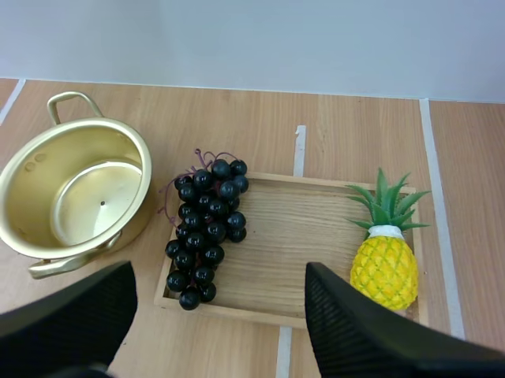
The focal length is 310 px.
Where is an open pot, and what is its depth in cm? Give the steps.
Pixel: (31, 181)
Opposite edges: (35, 257), (123, 123)
Apparent size = √((123 - 35)² + (257 - 123)²) = 160 px
Real size ≈ 16.3 cm
Distance = focal length · real size / apparent size = 310 · 16.3 / 160 = 31.6 cm
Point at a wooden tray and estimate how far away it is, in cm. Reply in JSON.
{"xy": [293, 235], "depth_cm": 34.2}
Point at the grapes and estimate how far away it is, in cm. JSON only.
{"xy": [203, 229], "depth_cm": 31.0}
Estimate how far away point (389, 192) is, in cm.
29.2
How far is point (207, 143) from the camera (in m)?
0.415
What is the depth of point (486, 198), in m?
0.353
